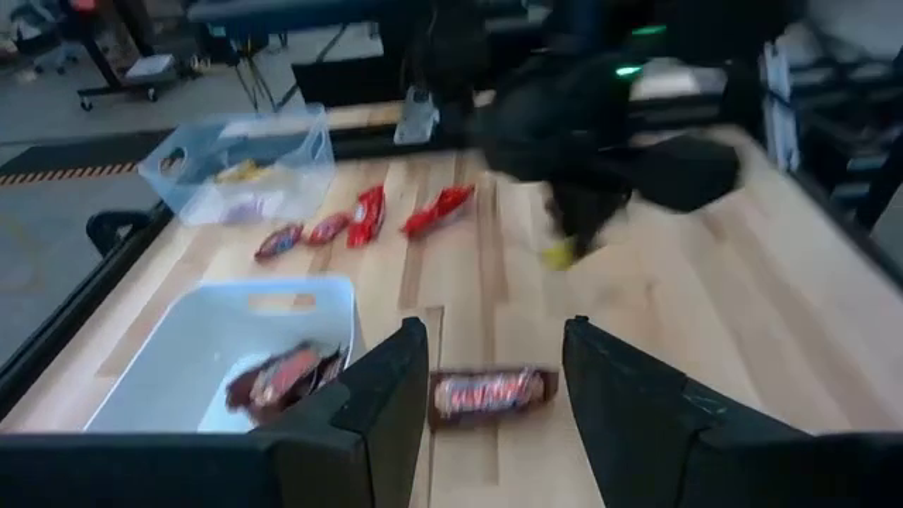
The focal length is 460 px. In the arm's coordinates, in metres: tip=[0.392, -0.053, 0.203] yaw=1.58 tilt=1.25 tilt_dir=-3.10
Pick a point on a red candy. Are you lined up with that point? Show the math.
Red candy: at (453, 198)
Going straight down, the gripper lands: below the picture
Offset right in the picture ≈ -0.029 m
Offset up in the picture ≈ 0.354 m
Picture right, in the arm's axes = (cos(yaw), sin(yaw)) = (cos(1.58), sin(1.58)) = (-0.009, 1.000)
Picture up, in the arm's axes = (-sin(yaw), cos(yaw)) = (-1.000, -0.009)
Move = offset right × picture right + offset up × picture up = -0.029 × (-0.009, 1.000) + 0.354 × (-1.000, -0.009) = (-0.354, -0.032) m
Target = tip + move = (0.392, -0.053) + (-0.354, -0.032) = (0.038, -0.085) m
Length of the move = √((-0.354)² + (-0.032)²) = 0.355 m
Lined up (within 0.02 m)? 0.355 ≥ 0.02, so no
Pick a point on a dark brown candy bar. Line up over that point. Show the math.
Dark brown candy bar: at (474, 395)
Going straight down, the gripper lands: below the picture
Offset right in the picture ≈ -0.015 m
Offset up in the picture ≈ 0.109 m
Picture right, in the arm's axes = (cos(yaw), sin(yaw)) = (cos(1.58), sin(1.58)) = (-0.009, 1.000)
Picture up, in the arm's axes = (-sin(yaw), cos(yaw)) = (-1.000, -0.009)
Move = offset right × picture right + offset up × picture up = -0.015 × (-0.009, 1.000) + 0.109 × (-1.000, -0.009) = (-0.109, -0.016) m
Target = tip + move = (0.392, -0.053) + (-0.109, -0.016) = (0.283, -0.069) m
Length of the move = √((-0.109)² + (-0.016)²) = 0.110 m
Lined up before the move (within 0.02 m)? 0.110 ≥ 0.02, so no
